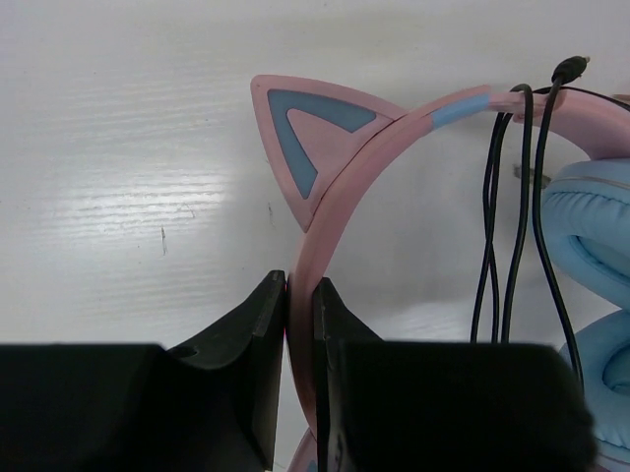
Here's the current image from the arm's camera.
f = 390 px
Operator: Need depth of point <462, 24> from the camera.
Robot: 9.1 inches
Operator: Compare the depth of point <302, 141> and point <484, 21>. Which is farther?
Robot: Point <484, 21>
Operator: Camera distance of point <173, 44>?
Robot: 8.2 inches
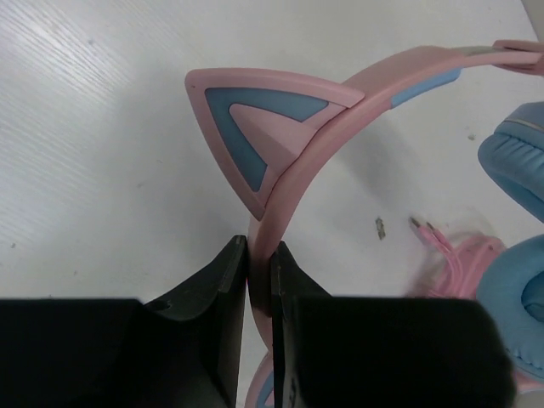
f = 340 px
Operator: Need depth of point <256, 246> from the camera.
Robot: 4.8 inches
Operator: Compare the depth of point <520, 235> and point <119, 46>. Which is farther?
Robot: Point <520, 235>
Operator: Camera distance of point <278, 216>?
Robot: 4.6 inches
